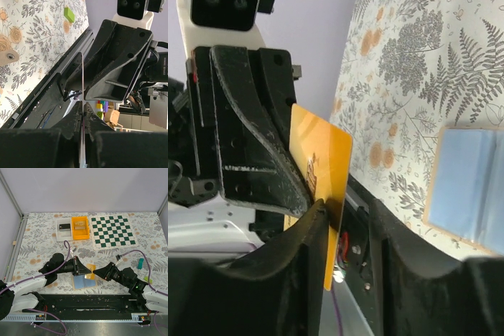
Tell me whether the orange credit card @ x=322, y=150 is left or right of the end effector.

Left, no doubt.

